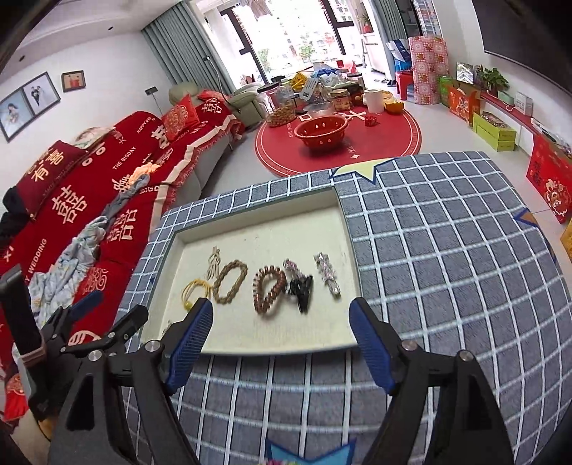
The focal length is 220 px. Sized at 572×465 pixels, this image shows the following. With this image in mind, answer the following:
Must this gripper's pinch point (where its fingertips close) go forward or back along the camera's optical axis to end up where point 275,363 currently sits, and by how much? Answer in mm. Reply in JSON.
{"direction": "forward", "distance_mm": 77}

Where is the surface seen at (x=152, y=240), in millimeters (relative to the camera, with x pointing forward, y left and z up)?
(462, 302, 8)

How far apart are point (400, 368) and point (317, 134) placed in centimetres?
77.9

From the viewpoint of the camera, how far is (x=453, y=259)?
7.77 inches

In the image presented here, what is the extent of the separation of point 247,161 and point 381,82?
2579 mm

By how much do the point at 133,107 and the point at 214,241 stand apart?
2594mm

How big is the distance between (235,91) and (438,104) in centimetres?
260.7

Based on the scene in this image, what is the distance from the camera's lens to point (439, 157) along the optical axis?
299mm

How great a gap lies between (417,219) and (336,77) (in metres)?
1.079

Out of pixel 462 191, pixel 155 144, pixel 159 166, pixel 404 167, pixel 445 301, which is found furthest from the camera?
pixel 155 144

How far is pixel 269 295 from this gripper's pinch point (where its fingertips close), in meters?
0.106

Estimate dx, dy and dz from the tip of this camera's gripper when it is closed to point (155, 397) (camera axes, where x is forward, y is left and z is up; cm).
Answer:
(-8.1, 4.0, -1.2)

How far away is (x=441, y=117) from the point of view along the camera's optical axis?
134.8 centimetres

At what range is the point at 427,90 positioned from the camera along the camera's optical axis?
4.726ft

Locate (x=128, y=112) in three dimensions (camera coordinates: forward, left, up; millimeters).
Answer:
(1678, 1677, 1464)

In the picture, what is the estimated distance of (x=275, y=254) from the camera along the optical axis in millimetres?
297

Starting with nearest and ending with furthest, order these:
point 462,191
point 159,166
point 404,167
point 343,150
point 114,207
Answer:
point 462,191
point 404,167
point 343,150
point 114,207
point 159,166

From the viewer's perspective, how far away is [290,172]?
64.8 centimetres

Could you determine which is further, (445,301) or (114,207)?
(114,207)

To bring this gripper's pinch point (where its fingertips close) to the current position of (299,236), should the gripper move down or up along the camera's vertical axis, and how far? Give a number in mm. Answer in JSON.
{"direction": "up", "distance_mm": 47}

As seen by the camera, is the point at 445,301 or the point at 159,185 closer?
the point at 445,301

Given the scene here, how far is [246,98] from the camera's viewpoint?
195.3 centimetres

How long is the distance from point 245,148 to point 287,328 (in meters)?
2.154

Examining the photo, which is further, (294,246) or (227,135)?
(227,135)

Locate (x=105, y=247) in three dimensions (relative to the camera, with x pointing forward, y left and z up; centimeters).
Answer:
(82.5, 84.9, -1.6)

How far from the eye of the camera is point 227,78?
245.4 cm

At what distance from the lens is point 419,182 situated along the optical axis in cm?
28.6
